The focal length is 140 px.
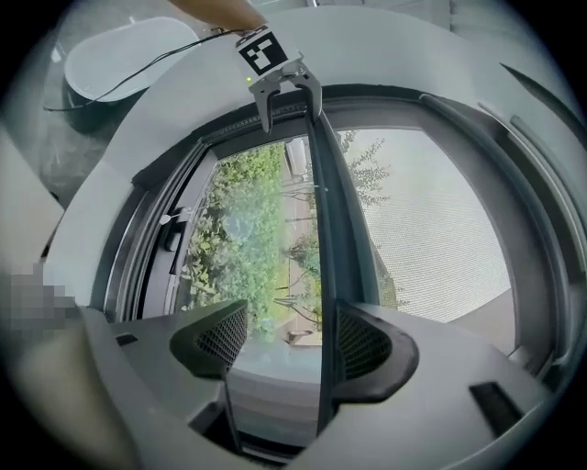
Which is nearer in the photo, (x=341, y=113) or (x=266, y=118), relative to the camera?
(x=266, y=118)

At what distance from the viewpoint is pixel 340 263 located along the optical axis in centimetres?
9.9

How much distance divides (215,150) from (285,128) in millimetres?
238

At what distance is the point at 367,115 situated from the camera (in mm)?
291

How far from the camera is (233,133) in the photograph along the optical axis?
373 millimetres

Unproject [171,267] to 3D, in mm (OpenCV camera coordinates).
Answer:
(-255, 71, 239)

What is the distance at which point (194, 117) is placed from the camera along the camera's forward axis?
354mm

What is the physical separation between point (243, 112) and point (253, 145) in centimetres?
11.5

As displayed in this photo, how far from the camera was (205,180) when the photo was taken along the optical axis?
0.35 m

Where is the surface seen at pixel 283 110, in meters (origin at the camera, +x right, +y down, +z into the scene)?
(-0.021, -0.356, 0.325)

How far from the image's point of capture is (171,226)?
256 mm

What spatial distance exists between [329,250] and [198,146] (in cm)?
50.7

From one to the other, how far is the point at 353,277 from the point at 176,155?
2.328 ft

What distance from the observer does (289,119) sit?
346mm

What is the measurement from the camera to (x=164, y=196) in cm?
25.4

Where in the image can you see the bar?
(335, 230)
